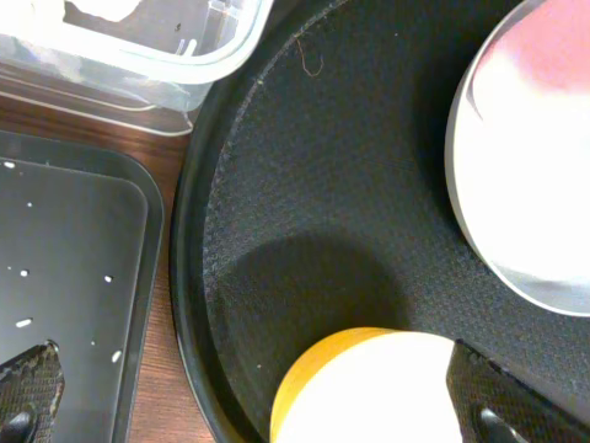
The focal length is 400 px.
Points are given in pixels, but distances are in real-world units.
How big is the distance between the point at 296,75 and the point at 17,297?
17.6cm

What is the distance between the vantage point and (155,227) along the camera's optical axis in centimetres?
19.1

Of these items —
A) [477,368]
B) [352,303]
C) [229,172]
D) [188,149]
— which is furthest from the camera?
[352,303]

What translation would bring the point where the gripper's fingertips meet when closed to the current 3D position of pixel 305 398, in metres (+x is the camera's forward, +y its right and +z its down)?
(0.071, 0.014, 0.039)

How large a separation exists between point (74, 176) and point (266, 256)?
102 millimetres

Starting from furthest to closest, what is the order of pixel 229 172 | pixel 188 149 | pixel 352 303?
1. pixel 352 303
2. pixel 229 172
3. pixel 188 149

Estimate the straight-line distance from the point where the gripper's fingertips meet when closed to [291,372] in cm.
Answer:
12.4

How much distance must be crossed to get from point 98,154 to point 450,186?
0.184 metres

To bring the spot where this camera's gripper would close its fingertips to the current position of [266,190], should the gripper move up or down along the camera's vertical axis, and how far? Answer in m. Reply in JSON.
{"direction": "up", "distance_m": 0.050}

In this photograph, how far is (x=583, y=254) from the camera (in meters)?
0.261

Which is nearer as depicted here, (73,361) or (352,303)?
(73,361)

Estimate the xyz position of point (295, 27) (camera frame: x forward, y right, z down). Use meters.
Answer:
(0.205, 0.000, -0.099)

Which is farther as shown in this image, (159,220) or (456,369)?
(159,220)

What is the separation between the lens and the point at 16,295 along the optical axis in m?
0.177

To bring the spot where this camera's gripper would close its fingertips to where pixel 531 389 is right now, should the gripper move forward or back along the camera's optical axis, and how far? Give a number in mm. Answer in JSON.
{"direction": "back", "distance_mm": 22}

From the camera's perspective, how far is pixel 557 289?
249 millimetres

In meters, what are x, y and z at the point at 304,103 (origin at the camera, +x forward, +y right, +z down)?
(0.211, 0.004, -0.062)

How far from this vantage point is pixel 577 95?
0.567 ft

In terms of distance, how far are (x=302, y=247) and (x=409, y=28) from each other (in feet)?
0.441

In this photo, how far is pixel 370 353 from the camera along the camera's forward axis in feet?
0.567

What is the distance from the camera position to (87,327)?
18.7 centimetres

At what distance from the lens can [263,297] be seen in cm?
21.1

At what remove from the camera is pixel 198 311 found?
0.651 feet

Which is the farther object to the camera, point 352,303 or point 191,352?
point 352,303

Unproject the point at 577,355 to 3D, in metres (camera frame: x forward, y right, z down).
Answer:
(0.267, 0.178, 0.085)

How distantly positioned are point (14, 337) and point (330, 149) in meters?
0.183

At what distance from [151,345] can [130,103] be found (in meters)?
0.120
